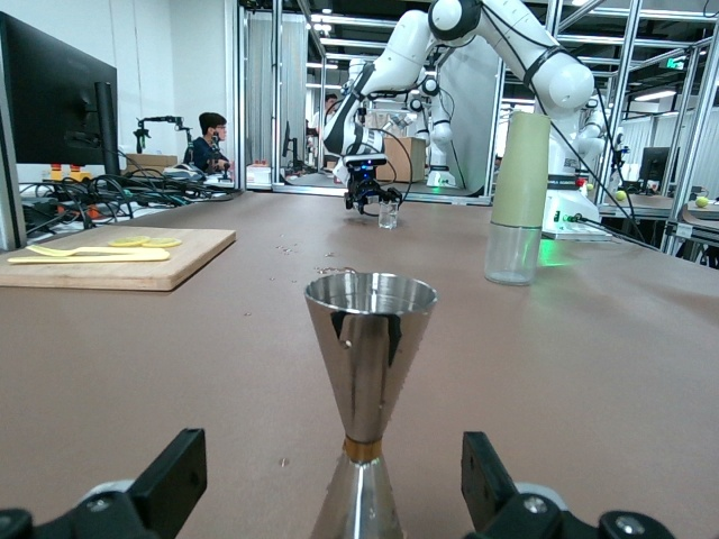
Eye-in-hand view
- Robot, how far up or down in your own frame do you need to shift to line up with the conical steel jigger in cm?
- 5.2cm up in the tool frame.
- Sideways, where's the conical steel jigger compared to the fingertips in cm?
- About 1.3cm to the right, I think.
